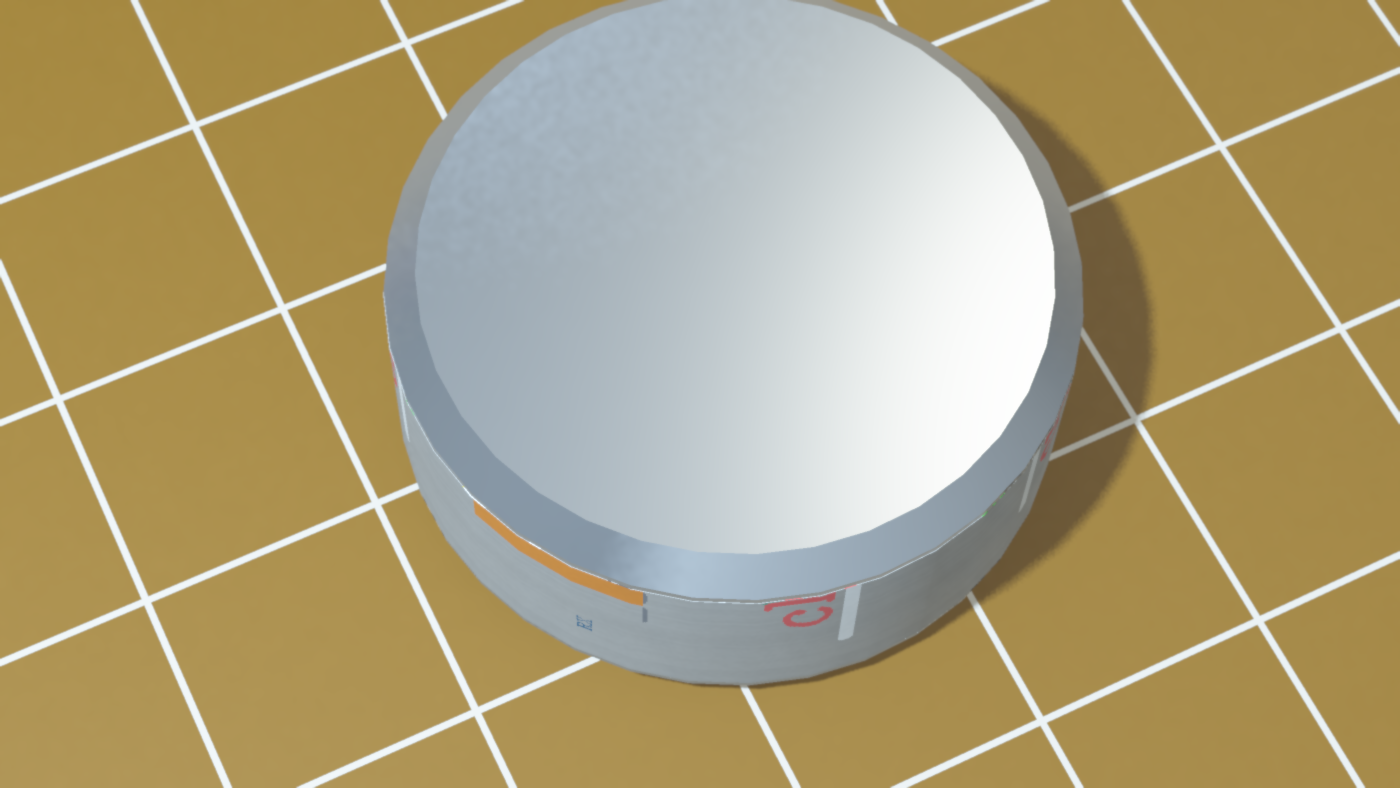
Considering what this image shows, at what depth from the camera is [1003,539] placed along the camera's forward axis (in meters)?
0.370

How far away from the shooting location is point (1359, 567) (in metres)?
0.382

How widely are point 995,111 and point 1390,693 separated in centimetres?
8.8

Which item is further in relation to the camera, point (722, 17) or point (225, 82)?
point (225, 82)

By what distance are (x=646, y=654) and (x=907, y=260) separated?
2.25 inches

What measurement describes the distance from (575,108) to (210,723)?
88mm

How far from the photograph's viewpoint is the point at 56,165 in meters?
0.405

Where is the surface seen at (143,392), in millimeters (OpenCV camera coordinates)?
(-72, 0, 389)

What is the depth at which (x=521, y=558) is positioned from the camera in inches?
13.93

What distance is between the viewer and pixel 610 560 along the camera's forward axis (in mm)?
345

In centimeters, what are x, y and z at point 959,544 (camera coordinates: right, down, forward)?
(3.1, 1.8, 35.3)

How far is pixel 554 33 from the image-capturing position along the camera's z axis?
0.377 meters

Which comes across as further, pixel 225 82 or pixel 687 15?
pixel 225 82

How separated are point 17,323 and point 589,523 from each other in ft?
0.311

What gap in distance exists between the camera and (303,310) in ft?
1.297

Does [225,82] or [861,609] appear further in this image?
[225,82]

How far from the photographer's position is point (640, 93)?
0.370 m

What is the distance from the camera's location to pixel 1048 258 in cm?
36.1

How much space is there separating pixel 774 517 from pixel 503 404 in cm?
3.5

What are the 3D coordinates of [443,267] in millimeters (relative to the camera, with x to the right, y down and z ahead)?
(-31, -15, 359)
